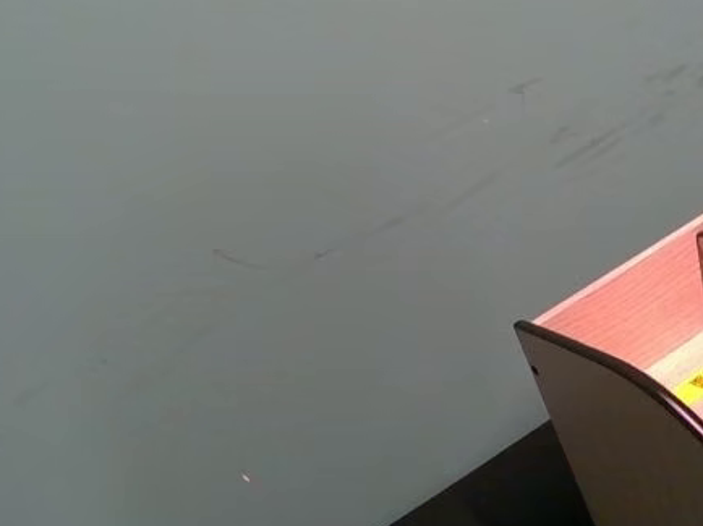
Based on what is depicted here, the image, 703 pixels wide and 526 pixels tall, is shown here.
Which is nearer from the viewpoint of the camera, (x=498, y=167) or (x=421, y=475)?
(x=498, y=167)

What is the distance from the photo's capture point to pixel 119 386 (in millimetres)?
382

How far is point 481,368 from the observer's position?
0.43 m

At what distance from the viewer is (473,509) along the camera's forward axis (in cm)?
40.5

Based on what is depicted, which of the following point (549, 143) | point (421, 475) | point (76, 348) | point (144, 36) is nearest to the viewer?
point (144, 36)

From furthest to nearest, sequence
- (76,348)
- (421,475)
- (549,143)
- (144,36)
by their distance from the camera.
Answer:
(421,475) → (549,143) → (76,348) → (144,36)

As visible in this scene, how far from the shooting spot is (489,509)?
0.40 metres

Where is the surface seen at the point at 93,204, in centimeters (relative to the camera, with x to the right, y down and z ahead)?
(-13.6, -3.2, 35.3)

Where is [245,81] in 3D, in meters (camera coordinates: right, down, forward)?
(-0.058, -0.100, 0.353)

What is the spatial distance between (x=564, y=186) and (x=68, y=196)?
297 millimetres

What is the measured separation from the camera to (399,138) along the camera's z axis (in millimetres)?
380

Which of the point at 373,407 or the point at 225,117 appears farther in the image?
the point at 373,407

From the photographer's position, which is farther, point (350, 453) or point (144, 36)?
point (350, 453)

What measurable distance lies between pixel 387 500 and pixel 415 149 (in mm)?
235

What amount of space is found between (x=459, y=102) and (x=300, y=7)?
0.358ft

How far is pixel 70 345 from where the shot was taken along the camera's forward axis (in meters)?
0.37

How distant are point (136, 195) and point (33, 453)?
156mm

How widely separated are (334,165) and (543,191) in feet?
0.46

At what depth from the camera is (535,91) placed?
1.284 feet

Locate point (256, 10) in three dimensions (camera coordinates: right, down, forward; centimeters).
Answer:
(-5.1, -13.8, 34.5)

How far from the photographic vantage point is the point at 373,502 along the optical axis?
438 millimetres

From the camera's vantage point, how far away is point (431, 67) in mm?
373

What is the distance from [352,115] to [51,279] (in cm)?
18.6
